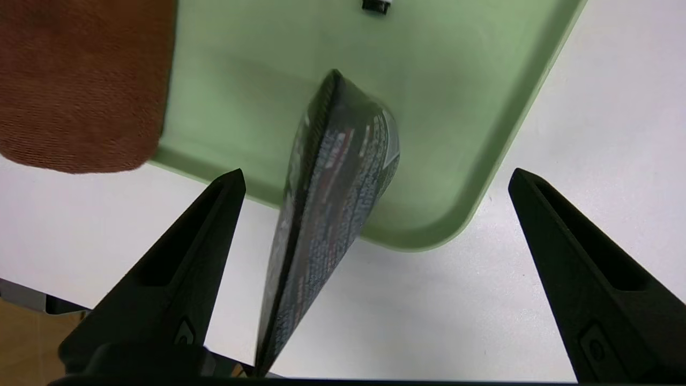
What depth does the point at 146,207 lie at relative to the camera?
0.218 m

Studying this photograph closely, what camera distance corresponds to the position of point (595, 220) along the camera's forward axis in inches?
7.42

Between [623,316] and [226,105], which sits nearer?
[623,316]

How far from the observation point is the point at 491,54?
0.166 m

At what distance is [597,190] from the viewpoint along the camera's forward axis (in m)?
0.183

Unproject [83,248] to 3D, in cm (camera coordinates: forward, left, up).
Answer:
(23.5, 17.8, -3.4)

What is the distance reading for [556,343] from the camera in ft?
0.712

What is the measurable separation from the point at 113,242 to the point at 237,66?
147mm

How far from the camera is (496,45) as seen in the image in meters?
0.165

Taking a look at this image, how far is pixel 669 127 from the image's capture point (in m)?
0.169

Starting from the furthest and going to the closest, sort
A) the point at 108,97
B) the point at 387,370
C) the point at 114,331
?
1. the point at 387,370
2. the point at 108,97
3. the point at 114,331

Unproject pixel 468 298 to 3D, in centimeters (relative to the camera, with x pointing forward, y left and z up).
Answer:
(21.4, -7.5, -6.2)

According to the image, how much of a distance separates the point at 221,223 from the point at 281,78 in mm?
103

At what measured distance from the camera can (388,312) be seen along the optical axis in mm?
224

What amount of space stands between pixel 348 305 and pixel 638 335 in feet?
0.567

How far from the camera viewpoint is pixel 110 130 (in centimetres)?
15.7

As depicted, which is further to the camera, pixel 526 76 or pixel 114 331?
pixel 526 76

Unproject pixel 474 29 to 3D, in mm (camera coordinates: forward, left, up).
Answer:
(163, -60, 79)

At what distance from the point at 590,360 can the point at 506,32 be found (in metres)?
0.142

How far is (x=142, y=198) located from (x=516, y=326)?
0.247m

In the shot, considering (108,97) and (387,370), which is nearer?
(108,97)

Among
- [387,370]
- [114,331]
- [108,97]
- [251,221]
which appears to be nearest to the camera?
[114,331]
